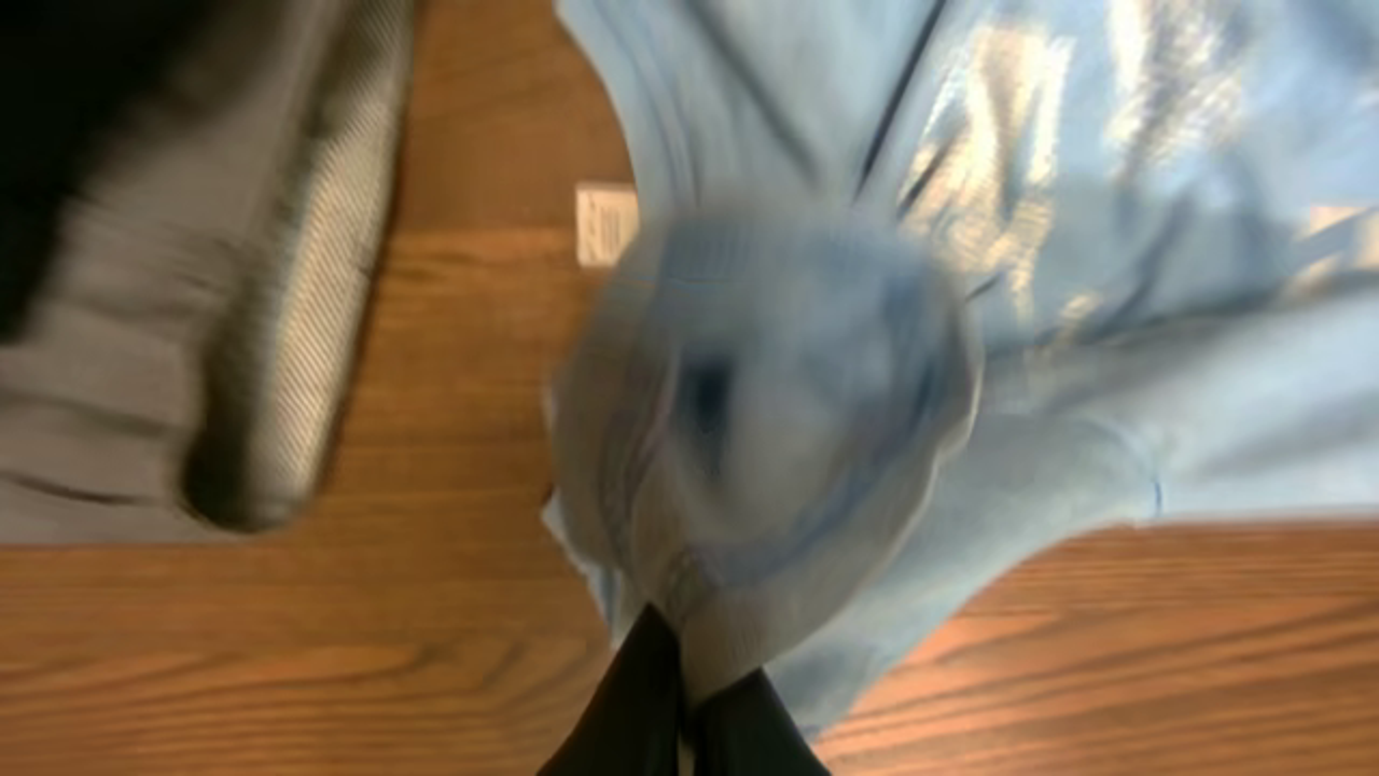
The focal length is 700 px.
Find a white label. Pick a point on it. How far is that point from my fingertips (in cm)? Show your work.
Where the fingertips would meet: at (684, 637), depth: about 9.5 cm
White label: at (606, 201), depth: about 24.5 cm
Forward = object depth - fingertip depth = 24.5 - 9.5 = 15.0 cm
Right of the fingertips: about -2.9 cm
Down from the fingertips: about -10.0 cm
Distance = sqrt(forward^2 + right^2 + down^2) = sqrt(15.0^2 + (-2.9)^2 + (-10.0)^2) = 18.3 cm
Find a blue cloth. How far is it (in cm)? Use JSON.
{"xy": [1112, 151], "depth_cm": 22.9}
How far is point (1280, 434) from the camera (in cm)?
23.9
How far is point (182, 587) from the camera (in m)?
0.287
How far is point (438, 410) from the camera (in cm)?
26.4
